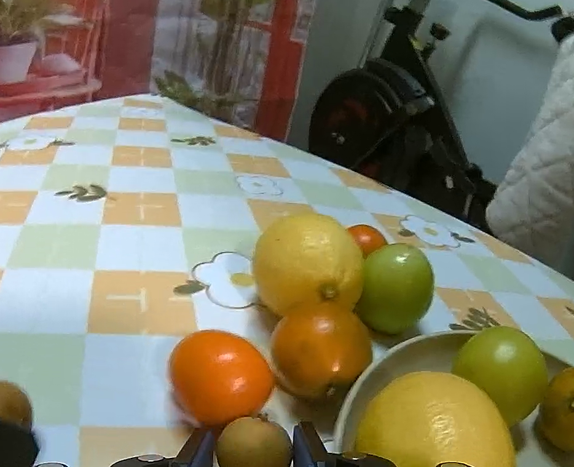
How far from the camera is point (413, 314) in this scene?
234 millimetres

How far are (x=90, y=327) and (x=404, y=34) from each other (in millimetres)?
1195

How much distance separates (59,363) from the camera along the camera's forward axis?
180mm

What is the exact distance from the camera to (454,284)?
1.055 feet

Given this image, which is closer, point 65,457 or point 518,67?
point 65,457

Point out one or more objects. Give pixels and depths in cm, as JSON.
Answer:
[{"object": "lemon", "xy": [437, 429], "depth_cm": 12.5}, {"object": "green fruit", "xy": [501, 374], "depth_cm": 17.5}]

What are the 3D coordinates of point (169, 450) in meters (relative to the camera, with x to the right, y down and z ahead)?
(-0.044, 0.081, 0.156)

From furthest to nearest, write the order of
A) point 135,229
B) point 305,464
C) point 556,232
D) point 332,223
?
point 556,232 → point 135,229 → point 332,223 → point 305,464

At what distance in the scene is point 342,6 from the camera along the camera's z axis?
1.47 meters

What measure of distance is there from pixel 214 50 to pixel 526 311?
91.3cm

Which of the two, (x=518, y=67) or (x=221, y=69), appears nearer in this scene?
(x=221, y=69)

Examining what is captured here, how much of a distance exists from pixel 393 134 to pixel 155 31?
655mm

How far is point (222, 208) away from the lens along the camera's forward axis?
34.5cm

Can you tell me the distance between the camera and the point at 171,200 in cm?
34.1

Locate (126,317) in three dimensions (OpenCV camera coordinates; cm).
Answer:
(-8.0, 4.0, 21.7)

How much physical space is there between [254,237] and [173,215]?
0.06m

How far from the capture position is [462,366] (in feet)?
0.62

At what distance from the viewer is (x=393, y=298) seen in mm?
231
